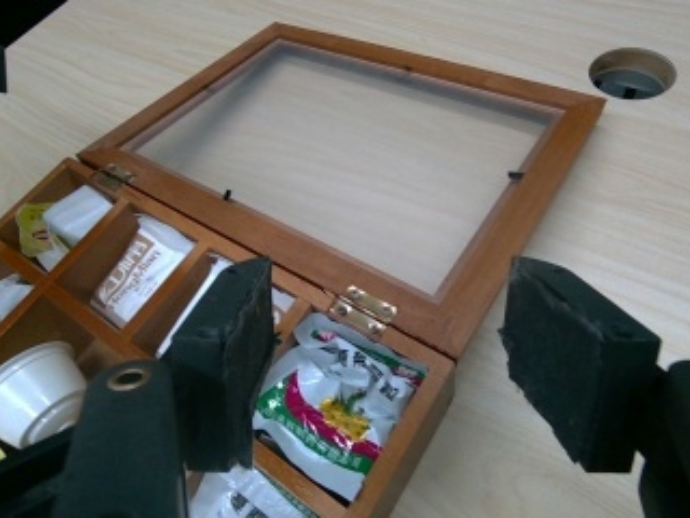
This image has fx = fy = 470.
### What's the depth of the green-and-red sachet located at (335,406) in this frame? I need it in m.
Roughly 0.179 metres.

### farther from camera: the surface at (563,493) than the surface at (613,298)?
no

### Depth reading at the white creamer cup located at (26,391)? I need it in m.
About 0.214 metres.

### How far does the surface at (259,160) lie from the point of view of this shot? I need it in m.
0.321 metres, roughly.

